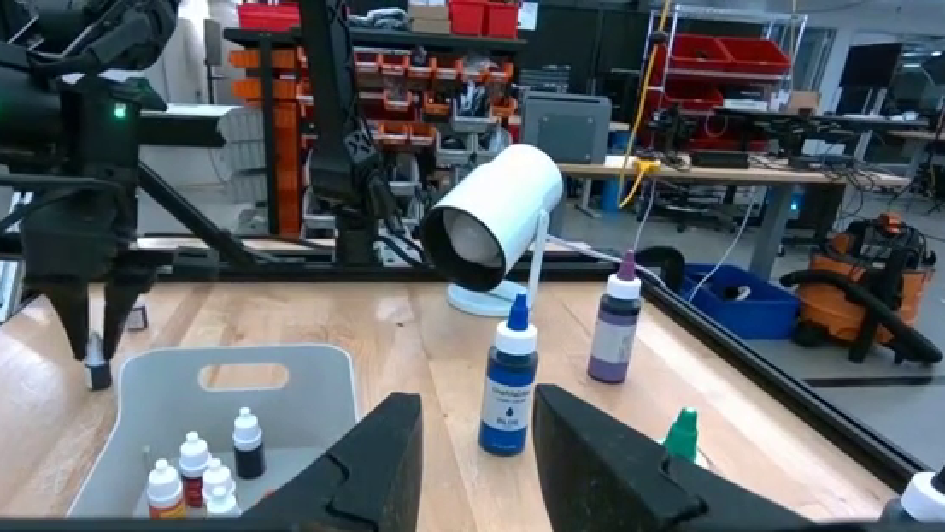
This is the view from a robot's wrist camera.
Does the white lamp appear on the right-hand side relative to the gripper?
yes
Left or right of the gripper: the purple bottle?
right
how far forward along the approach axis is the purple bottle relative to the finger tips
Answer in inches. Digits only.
12.9
